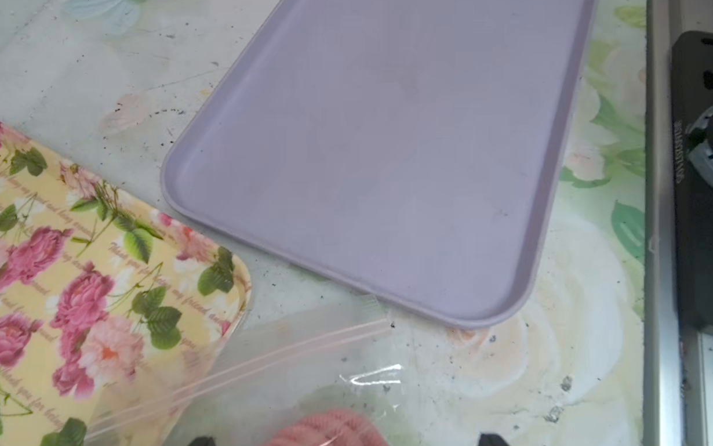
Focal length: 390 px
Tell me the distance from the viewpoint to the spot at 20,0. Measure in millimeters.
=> ~363 mm.
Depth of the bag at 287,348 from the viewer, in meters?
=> ~0.195 m.
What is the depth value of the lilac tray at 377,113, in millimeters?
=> ~263 mm.
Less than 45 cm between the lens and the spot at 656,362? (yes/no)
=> Yes.
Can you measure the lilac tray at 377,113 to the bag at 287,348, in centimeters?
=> ~15.3 cm.
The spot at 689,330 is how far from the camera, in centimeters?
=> ~18.8 cm.
